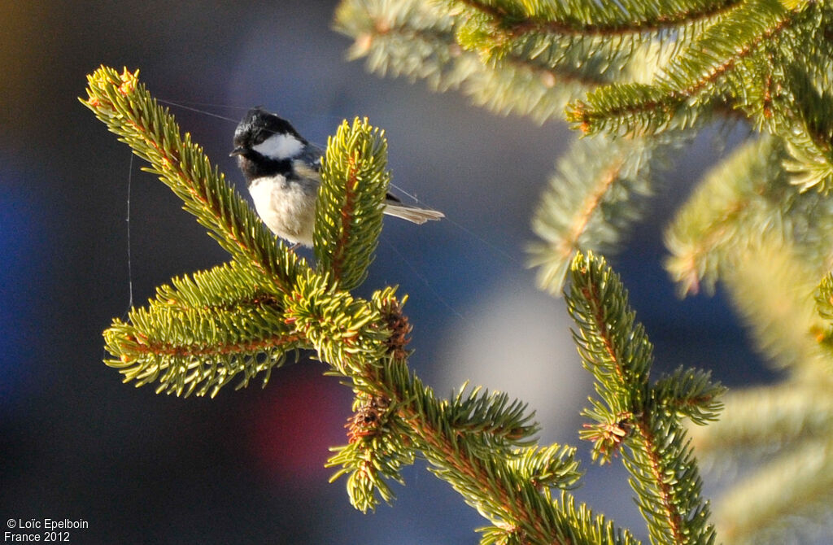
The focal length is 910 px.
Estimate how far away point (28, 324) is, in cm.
44.8
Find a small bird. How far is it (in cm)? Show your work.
Location: (291, 177)
Edges: (235, 142), (423, 223)
Span in pixels = √((423 − 235)² + (223 − 142)²) = 205 px
True span ≈ 9.4 cm
Distance from the camera = focal length × true span / span in pixels = 910 × 9.4 / 205 = 41.7 cm
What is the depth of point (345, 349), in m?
0.243
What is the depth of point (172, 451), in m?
0.446
